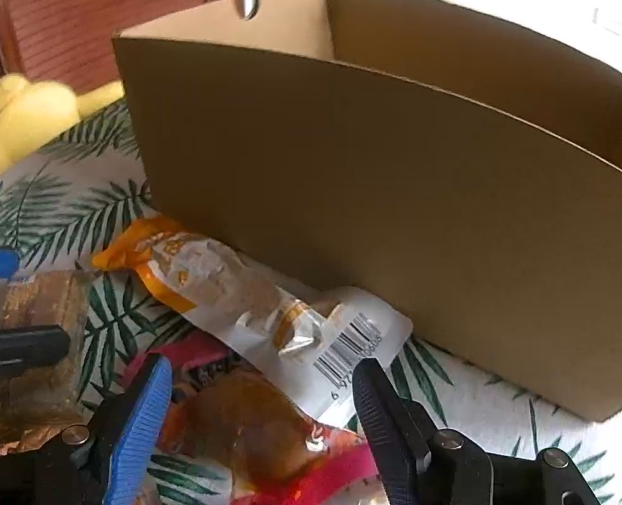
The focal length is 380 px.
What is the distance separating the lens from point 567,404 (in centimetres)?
15.3

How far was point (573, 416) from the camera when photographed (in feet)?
0.509

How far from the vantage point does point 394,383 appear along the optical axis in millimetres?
170

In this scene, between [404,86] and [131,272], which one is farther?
[131,272]

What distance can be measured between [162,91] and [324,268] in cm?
11.5

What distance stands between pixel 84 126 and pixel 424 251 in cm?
35.4

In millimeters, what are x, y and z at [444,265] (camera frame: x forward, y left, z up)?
(145, -53, -5)

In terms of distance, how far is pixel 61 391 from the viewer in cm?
12.6

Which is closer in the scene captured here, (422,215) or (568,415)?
(422,215)

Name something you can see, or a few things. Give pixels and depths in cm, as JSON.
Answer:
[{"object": "orange-and-white packet", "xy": [235, 292], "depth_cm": 17.0}, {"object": "cardboard box", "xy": [428, 236], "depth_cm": 13.9}]

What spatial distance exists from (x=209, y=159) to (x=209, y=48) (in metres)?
0.059

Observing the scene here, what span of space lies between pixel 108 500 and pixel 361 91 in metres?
0.127

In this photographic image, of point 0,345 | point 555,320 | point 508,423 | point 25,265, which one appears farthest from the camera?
point 25,265

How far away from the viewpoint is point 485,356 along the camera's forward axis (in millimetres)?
166

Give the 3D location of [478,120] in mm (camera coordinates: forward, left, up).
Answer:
(100, -49, 38)

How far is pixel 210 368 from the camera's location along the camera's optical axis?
15.2cm

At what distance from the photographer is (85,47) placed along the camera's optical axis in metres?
0.703

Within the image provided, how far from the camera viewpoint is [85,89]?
29.77 inches
